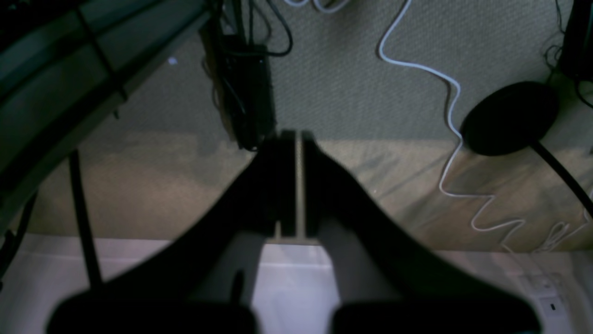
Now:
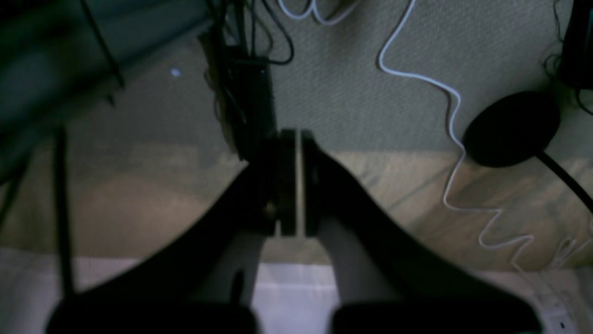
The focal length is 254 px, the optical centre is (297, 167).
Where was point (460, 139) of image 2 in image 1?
[458, 128]
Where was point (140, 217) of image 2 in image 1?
[142, 202]
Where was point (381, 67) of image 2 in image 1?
[382, 56]
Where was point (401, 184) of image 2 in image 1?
[398, 172]
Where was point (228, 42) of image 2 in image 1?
[225, 32]
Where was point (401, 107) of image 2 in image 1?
[400, 96]
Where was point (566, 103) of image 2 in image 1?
[566, 94]
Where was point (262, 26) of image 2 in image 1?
[260, 13]
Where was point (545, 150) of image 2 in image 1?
[541, 141]
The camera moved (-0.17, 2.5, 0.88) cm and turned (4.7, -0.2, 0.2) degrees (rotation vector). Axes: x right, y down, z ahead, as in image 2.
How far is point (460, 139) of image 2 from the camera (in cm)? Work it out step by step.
In image 1: (458, 128)
Lens distortion: small
With the camera's turn undone = (458, 128) rotated by (-4.7, 0.2, -0.2) degrees = (458, 148)
Parallax in y = 148 - 139 = 9 px, too small to triangulate
Estimated depth: about 66.9 cm
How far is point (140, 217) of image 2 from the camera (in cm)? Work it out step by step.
In image 1: (142, 202)
Lens distortion: small
With the camera's turn undone = (142, 202) rotated by (-4.7, 0.2, -0.2) degrees = (141, 224)
Parallax in y = 224 - 217 = 7 px, too small to triangulate
Estimated depth: about 88.0 cm
